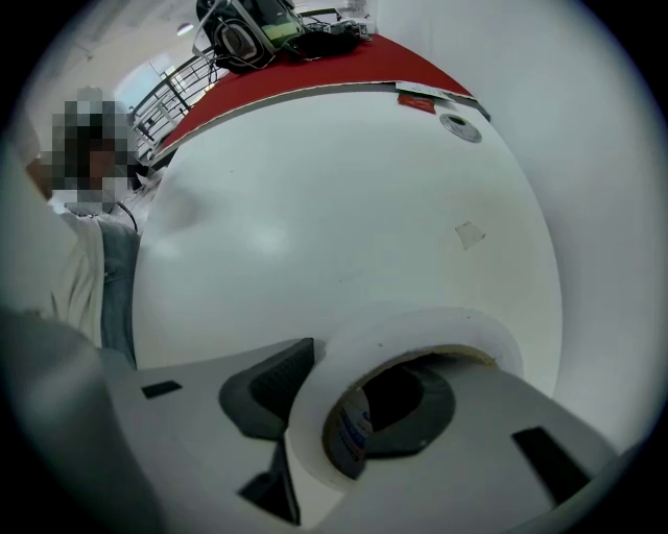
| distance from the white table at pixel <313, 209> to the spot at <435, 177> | 13cm |
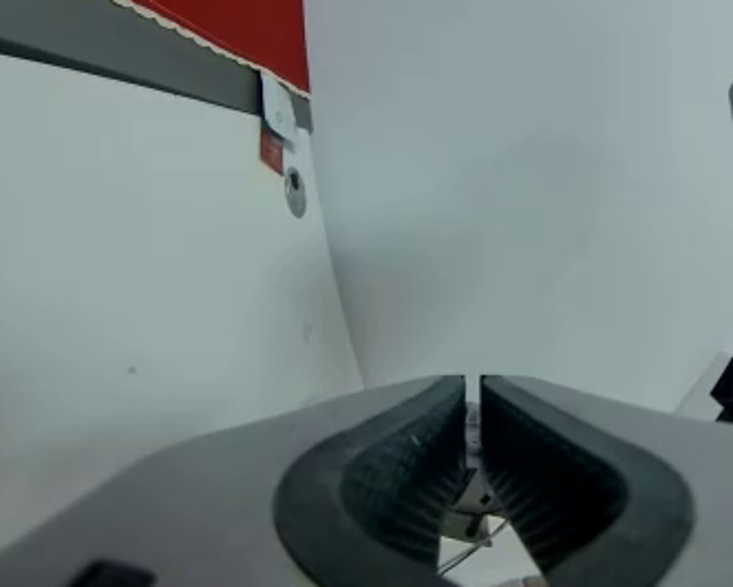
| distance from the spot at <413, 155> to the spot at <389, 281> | 20cm |
